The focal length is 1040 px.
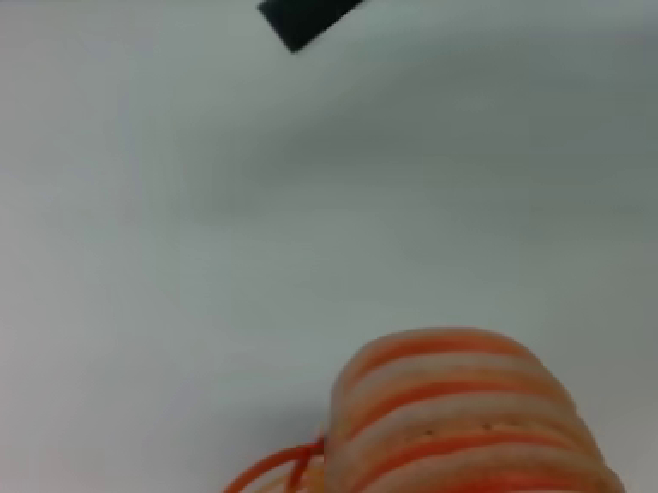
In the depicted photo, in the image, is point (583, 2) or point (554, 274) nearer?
point (554, 274)

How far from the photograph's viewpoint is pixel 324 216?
0.463 metres

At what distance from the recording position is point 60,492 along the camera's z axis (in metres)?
0.354

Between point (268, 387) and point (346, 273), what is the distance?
0.069 meters

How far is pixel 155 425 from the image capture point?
14.71 inches

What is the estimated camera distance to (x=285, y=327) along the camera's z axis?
40.7 cm

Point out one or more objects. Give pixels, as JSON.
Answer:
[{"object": "bread", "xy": [496, 478]}]

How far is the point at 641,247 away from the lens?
0.426 m

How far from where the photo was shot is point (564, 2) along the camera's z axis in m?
0.606

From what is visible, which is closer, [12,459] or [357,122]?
[12,459]

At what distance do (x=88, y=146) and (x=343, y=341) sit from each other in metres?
0.203

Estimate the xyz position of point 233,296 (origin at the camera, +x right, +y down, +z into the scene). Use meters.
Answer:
(-0.039, 0.021, 0.425)

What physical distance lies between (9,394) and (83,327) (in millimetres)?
40

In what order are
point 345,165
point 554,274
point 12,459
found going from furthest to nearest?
point 345,165 > point 554,274 > point 12,459

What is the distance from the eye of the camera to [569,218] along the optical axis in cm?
44.6

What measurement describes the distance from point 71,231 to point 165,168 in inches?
2.34

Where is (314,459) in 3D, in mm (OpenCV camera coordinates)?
(-4, 61, 300)

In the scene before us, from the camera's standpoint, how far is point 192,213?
0.474m
